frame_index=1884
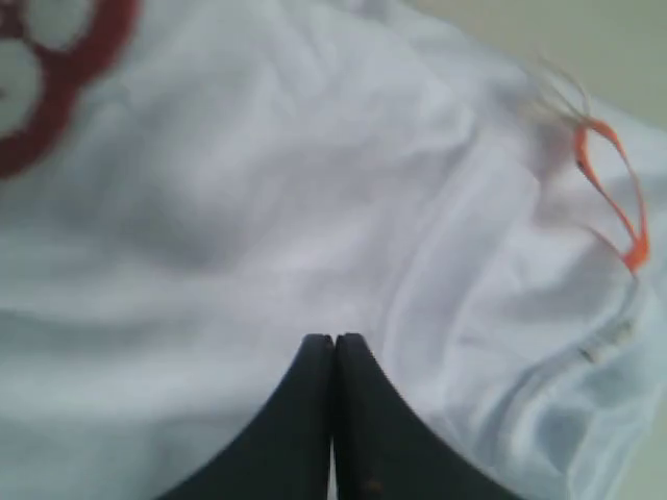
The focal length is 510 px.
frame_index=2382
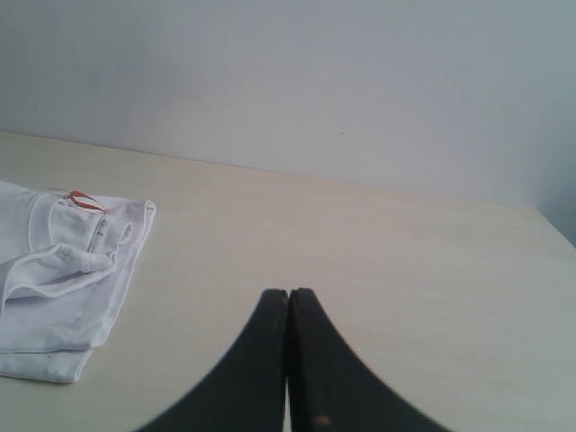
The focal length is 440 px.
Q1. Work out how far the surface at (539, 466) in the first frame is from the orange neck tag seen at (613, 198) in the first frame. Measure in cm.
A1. 10.0 cm

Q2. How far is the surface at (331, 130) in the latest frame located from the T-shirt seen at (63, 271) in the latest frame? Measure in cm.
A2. 39.6 cm

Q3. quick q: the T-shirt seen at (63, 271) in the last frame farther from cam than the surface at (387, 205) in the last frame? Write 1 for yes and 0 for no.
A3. 0

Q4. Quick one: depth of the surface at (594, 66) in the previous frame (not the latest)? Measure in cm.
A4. 19.9 cm

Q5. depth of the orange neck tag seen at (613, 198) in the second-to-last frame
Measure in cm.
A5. 19.2 cm

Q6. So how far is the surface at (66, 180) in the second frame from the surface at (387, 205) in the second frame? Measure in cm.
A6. 44.0 cm

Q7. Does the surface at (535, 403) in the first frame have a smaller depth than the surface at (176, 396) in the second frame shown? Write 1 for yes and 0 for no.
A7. 1

